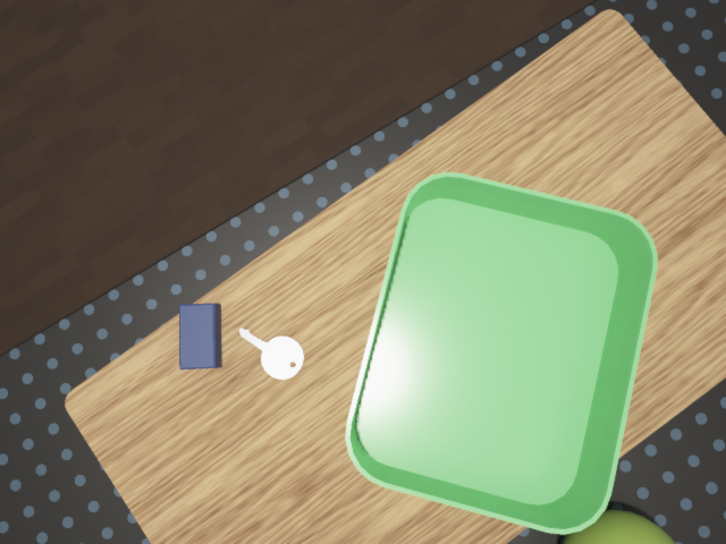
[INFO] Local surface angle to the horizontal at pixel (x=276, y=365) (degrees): 0
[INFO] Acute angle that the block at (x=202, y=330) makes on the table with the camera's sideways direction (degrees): 87
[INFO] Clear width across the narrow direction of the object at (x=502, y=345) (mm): 133
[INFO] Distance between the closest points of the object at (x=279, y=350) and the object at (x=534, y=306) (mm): 36
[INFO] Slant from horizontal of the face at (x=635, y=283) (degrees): 90
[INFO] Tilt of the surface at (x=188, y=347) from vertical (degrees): 90
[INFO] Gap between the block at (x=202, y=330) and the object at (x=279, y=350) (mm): 11
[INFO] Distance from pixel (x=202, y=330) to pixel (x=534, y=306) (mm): 199
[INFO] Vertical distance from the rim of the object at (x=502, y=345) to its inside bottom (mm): 48
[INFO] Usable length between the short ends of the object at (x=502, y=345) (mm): 165
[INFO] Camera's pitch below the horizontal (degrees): 82
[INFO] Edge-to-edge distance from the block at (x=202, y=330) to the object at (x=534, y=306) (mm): 84
